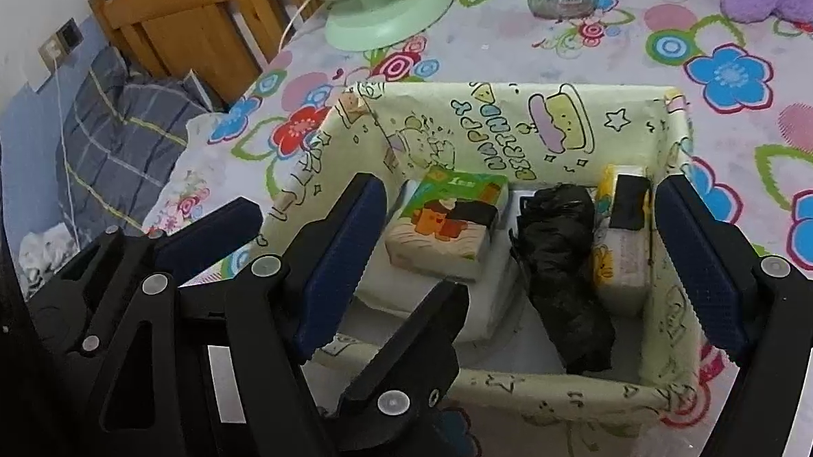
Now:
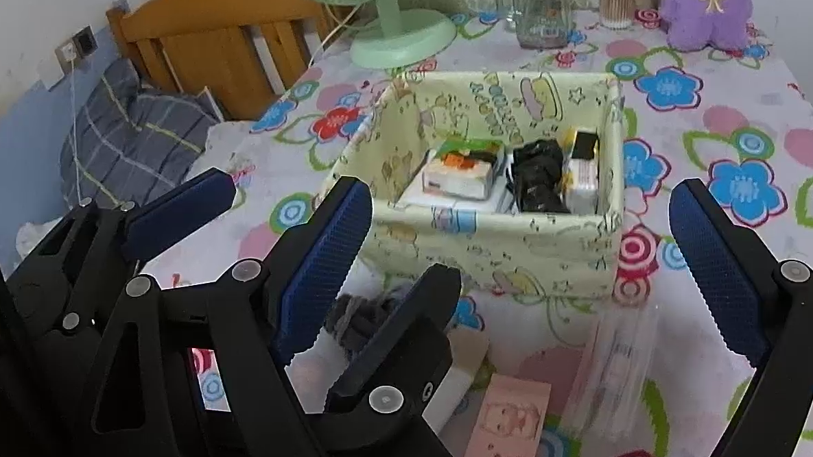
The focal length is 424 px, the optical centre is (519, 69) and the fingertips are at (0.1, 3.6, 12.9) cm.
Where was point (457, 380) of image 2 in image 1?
out of view
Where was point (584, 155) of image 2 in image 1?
[628, 222]
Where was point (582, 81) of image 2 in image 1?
[627, 98]
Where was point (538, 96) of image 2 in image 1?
[556, 121]
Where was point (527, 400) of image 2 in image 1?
out of view
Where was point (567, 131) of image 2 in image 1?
[602, 172]
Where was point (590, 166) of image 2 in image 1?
[638, 244]
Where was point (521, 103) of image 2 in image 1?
[531, 129]
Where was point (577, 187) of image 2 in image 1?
[618, 281]
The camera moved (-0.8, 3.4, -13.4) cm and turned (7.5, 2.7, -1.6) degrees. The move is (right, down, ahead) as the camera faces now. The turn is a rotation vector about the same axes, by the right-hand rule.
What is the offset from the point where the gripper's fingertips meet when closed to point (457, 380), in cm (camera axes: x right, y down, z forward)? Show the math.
Same point in image 1: out of view, so can't triangulate
Estimated depth: about 21.3 cm
Right of the camera: about -4.0 cm
Down from the camera: about 19.8 cm
From the fingertips = (right, down, depth) - fingertips = (-4.0, 19.8, 21.3) - (0.1, 3.6, 12.9) = (-4.1, 16.2, 8.4) cm
Between the fingers? no
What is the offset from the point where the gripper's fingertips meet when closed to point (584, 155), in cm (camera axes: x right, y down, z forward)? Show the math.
Same point in image 1: (628, 222)
Lens distortion: small
With the camera's turn undone = (628, 222) rotated by (-7.5, -2.7, 1.6) degrees = (607, 289)
Parallax in y = 289 - 155 = 134 px
Pixels from centre = 289 - 69 = 220 px
Depth = (focal length * move down - pixels from centre * move ahead) / parallax = (424 * 3.4 - 220 * (-13.4)) / 134 = (1441.6 - (-2948)) / 134 = 4389.6 / 134 = 32.8 cm
Right of the camera: about 5.1 cm
Down from the camera: about 6.8 cm
From the fingertips = (right, down, depth) - fingertips = (5.1, 6.8, 32.8) - (0.1, 3.6, 12.9) = (5.0, 3.2, 19.9) cm
Between the fingers? no
